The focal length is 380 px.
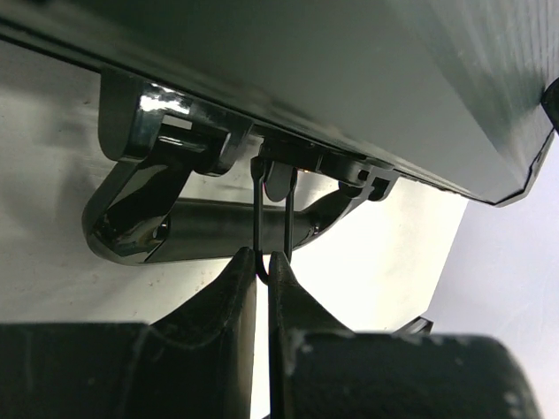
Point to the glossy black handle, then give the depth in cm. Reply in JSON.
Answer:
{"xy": [196, 229], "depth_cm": 13.6}

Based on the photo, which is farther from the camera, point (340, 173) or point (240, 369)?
point (340, 173)

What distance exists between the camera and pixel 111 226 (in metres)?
0.109

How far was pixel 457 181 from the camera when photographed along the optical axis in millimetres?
144

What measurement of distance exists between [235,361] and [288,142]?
8.0 cm

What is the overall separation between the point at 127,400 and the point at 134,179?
76 mm

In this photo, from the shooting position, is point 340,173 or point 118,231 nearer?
point 118,231

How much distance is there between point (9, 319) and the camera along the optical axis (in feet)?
0.385

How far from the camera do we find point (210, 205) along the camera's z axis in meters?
0.143

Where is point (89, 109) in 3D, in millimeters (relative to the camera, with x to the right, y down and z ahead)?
(-58, -31, 116)

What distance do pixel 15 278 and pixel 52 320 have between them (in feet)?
0.075

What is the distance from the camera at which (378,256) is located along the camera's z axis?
1.173 feet

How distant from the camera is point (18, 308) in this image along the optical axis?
0.389ft

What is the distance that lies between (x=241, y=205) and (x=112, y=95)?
0.085 m

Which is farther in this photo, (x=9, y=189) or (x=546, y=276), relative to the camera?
(x=546, y=276)

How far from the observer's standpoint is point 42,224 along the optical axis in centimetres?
11.6

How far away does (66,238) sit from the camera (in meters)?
0.123

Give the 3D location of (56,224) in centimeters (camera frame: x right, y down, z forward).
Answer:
(-7.0, 0.5, 11.9)
